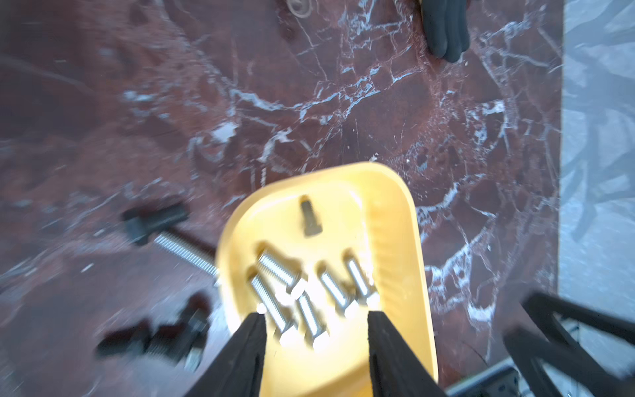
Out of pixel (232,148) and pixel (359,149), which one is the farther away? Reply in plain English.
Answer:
It's pixel (359,149).
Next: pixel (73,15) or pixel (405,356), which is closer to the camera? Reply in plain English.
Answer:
Going with pixel (405,356).
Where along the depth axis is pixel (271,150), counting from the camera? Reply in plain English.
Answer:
214mm or so.
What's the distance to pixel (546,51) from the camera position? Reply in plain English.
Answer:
Roughly 373mm.
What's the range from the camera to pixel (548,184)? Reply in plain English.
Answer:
Estimated at 393mm.
